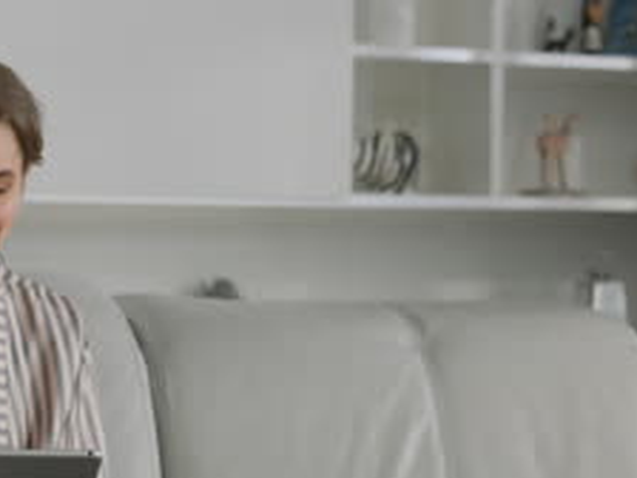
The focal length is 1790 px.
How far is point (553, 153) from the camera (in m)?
4.36
